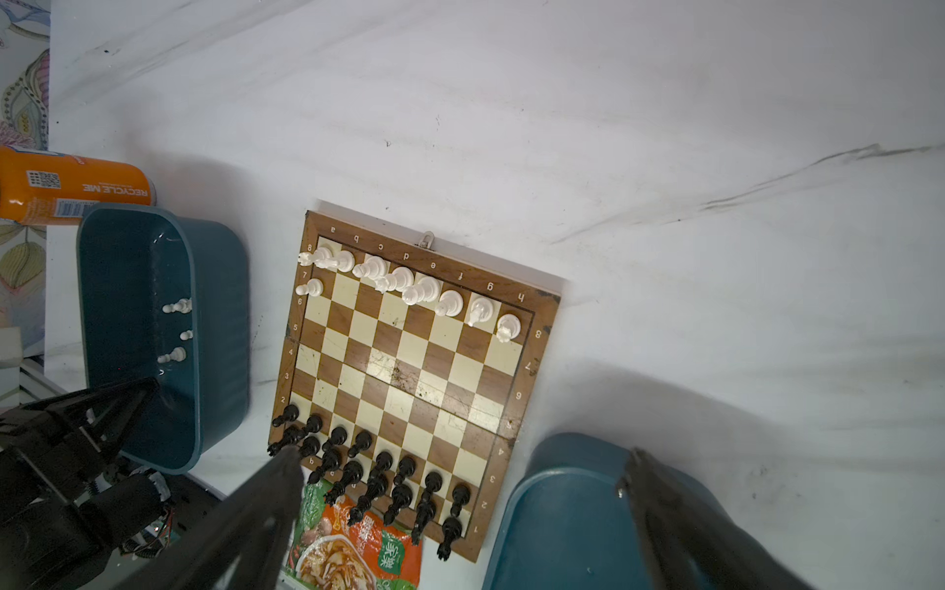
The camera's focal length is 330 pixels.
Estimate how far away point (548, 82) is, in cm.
25.1
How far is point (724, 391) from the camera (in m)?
0.24
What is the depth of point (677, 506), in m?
0.07
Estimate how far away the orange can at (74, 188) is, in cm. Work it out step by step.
Real size ≈ 6.3 cm
Endpoints: (70, 224), (79, 156)
Size in pixels = √((79 - 70)² + (224 - 156)²) = 69 px
Depth = focal length × real size / size in pixels = 330 × 6.3 / 69 = 30.1 cm
